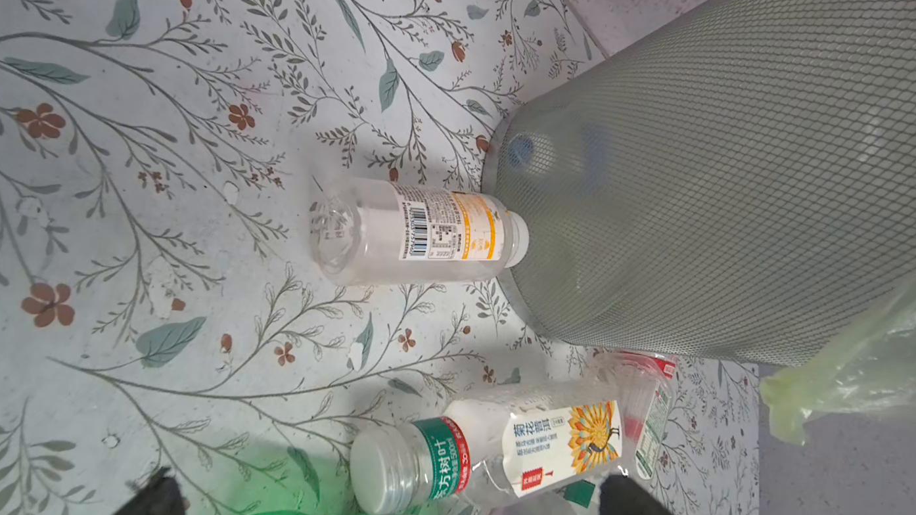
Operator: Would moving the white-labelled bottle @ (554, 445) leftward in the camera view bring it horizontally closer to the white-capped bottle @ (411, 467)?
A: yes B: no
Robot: A
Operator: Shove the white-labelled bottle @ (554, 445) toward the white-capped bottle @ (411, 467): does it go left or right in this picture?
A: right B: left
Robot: B
